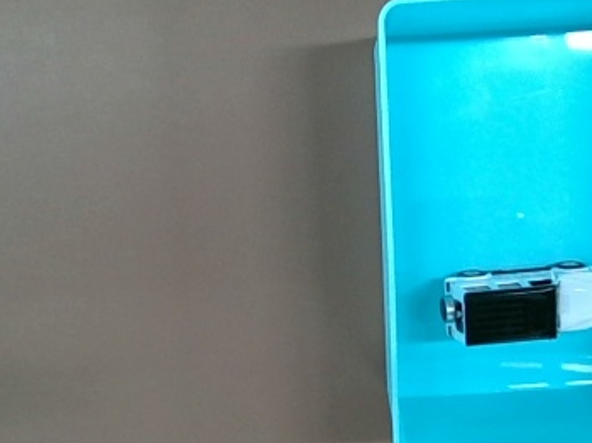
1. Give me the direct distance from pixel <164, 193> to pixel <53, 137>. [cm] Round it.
about 10 centimetres
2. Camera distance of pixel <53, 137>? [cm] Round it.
about 53 centimetres
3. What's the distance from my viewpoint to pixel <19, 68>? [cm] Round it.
about 52 centimetres
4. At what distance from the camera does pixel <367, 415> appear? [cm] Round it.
about 56 centimetres
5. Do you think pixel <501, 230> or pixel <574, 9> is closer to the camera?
pixel <574, 9>
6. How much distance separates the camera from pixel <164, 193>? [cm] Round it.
about 53 centimetres
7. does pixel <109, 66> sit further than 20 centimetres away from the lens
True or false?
true
